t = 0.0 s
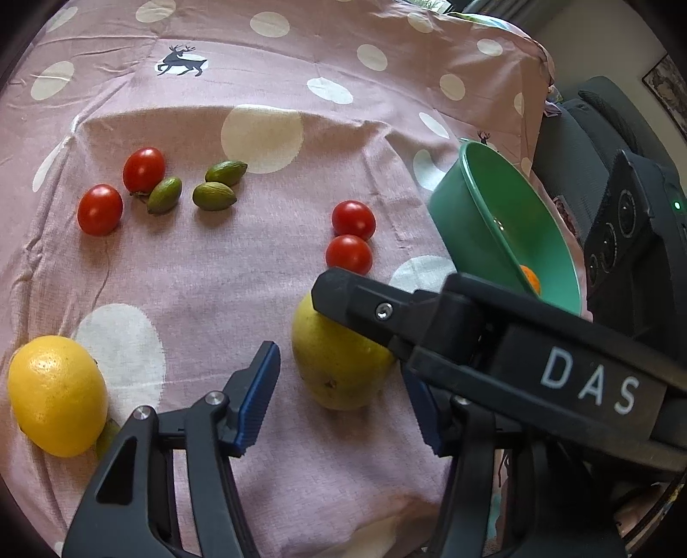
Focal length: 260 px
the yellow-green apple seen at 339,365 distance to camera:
100 mm
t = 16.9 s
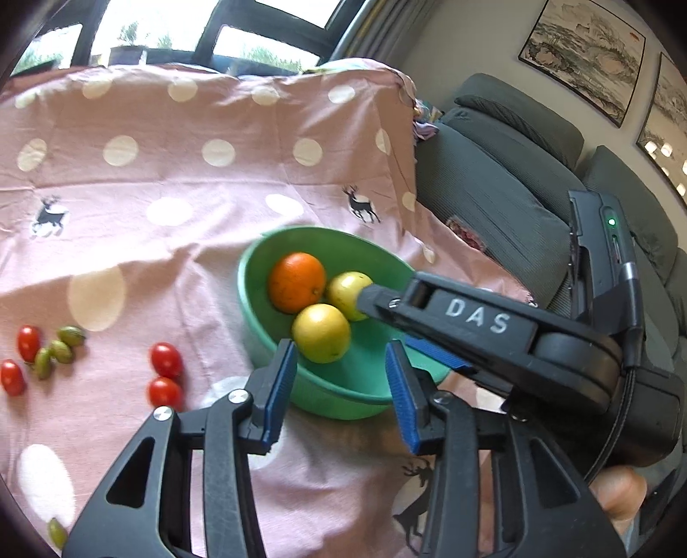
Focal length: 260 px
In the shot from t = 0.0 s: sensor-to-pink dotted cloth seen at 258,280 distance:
148 mm
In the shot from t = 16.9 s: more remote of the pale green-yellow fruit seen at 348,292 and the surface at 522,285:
the surface at 522,285
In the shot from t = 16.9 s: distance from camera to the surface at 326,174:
548 mm
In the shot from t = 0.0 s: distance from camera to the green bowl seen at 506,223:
283 mm
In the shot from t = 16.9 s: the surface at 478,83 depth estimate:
749 mm
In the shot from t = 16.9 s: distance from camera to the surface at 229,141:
437 mm
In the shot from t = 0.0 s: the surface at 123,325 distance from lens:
101 mm
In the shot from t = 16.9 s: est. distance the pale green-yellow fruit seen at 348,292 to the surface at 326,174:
373 mm
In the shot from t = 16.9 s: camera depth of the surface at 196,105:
381 mm
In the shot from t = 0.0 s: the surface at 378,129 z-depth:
221 mm
